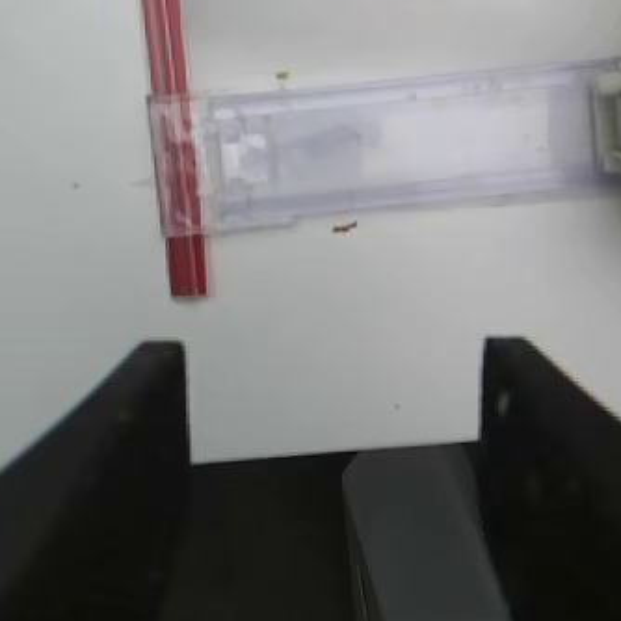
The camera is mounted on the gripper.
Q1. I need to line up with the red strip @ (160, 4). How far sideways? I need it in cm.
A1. left: 4.5

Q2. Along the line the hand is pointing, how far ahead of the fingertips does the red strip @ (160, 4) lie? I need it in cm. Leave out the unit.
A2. 14.8

